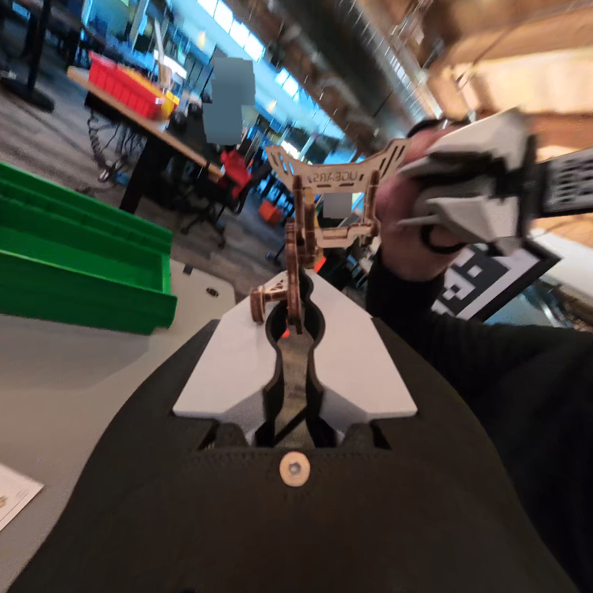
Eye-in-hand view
Operator: From the camera's viewpoint, is the spot at pixel x=531, y=145 closer in than the spot at pixel x=236, y=170?
Robot: Yes.
Operator: I'm trying to figure out if the spot at pixel x=272, y=332 or the spot at pixel x=508, y=402 is closer to the camera. Which?
Robot: The spot at pixel x=272, y=332.
Operator: Please compute the straight-line distance between the spot at pixel x=456, y=85 and the spot at pixel x=272, y=332. In cm, please.
Robot: Around 476.0cm.
Operator: How much larger is the depth of the spot at pixel x=456, y=85 than that of the spot at pixel x=360, y=184 in cm?
Robot: Around 318.9cm.
Operator: What distance separates the spot at pixel x=94, y=225 from the camera in cm?
Robot: Around 45.2cm.
Operator: how far away is the spot at pixel x=508, y=402 from the spot at pixel x=360, y=184
In cm, please.
Robot: Around 34.2cm.
